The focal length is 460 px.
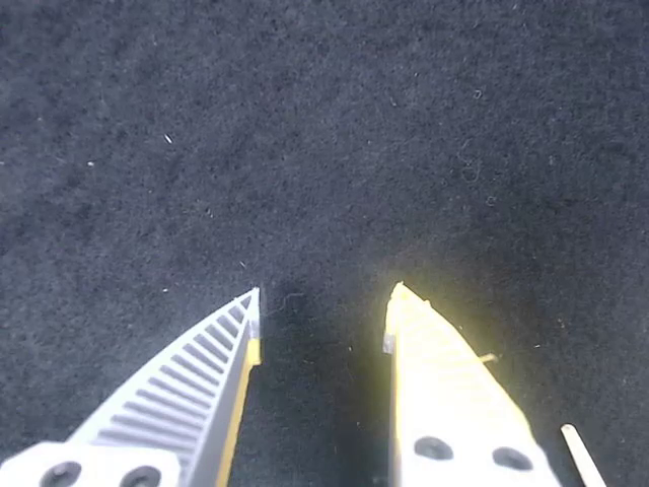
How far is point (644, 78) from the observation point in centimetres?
14.3

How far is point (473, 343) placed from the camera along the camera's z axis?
14.0 cm

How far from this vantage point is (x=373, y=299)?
5.38 inches

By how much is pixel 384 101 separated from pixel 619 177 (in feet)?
0.253

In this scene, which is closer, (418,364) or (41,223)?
(418,364)

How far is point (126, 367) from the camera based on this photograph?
0.131 meters

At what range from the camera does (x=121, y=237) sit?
130mm

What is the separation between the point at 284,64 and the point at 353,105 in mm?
23

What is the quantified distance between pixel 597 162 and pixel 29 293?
6.74 inches

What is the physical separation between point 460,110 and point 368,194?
0.123ft

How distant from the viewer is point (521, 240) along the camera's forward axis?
0.141 meters

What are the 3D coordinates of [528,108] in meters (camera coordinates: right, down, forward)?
(0.065, -0.039, 0.140)

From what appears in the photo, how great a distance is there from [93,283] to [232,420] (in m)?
0.064

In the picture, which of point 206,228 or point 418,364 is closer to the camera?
point 418,364

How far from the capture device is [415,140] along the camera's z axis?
13.7 cm

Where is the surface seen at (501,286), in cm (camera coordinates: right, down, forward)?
(5.7, 1.5, 14.1)

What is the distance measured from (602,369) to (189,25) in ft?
0.531

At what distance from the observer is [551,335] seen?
143 millimetres

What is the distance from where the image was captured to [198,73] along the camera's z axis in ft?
0.429

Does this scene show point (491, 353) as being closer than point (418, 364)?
No

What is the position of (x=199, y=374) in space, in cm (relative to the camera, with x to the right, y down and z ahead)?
(-2.2, 2.7, 9.0)
